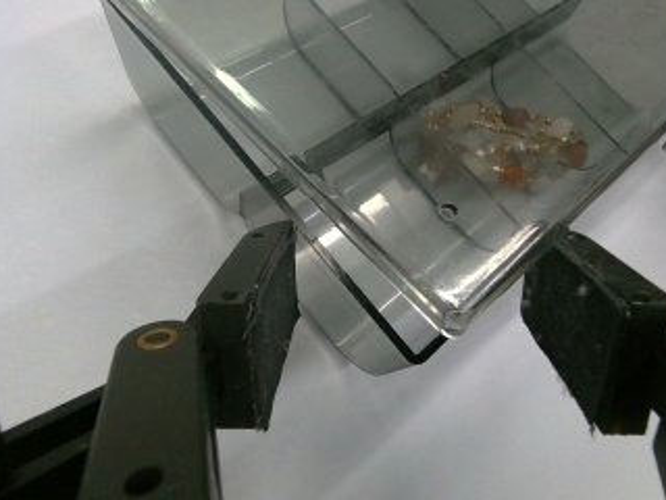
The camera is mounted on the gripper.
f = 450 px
Input: Compute the depth of the surface at (631, 363) in camera coordinates. In cm, please.
Output: 5.9 centimetres.
Input: Is it more than 8.7 centimetres from the camera to the surface at (121, 213)?
Output: Yes.
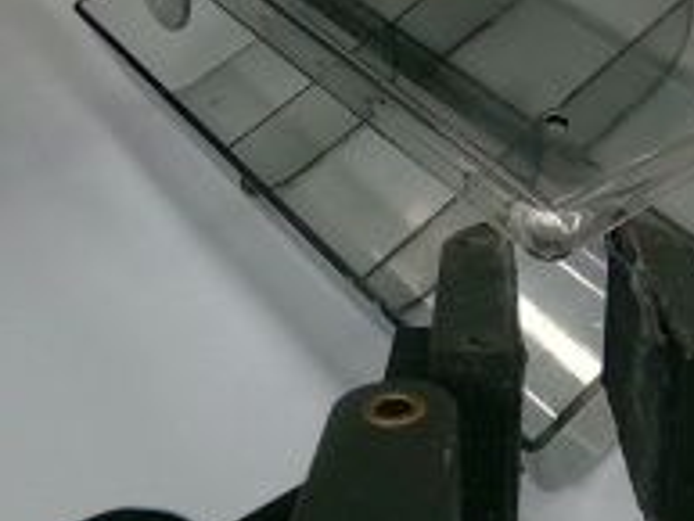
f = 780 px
Input: Compute the depth of the surface at (188, 447) in camera coordinates. In cm, please.
Output: 20.1 centimetres.
Input: Is it more than 3 centimetres from the camera to the surface at (659, 371)?
Output: Yes.
